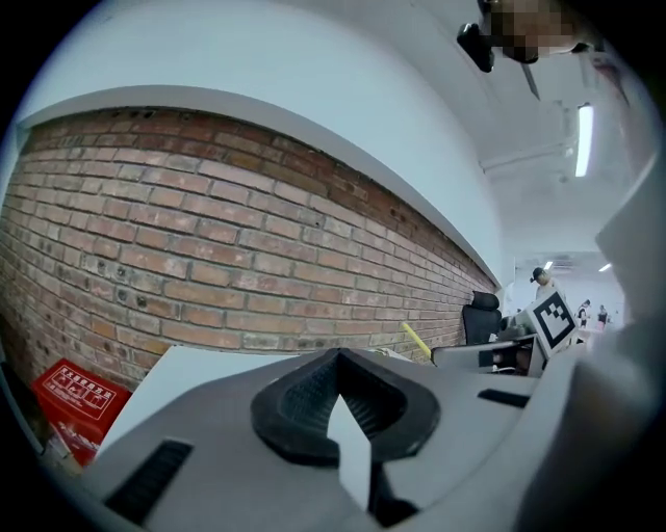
Relative to the camera, point (303, 220) sits at a depth of 0.48m.
Point (398, 258) sits 0.69m from the camera.
Point (391, 287) and point (287, 299) are 0.45m apart.
Point (391, 287) appears at a camera distance of 0.67m.
Along the camera's viewing axis, point (229, 259) is 0.38m out.
From the viewpoint of this photo, point (287, 299) is 0.46m away.
In the depth comparison of point (281, 233) and point (416, 274), the closer one is point (281, 233).
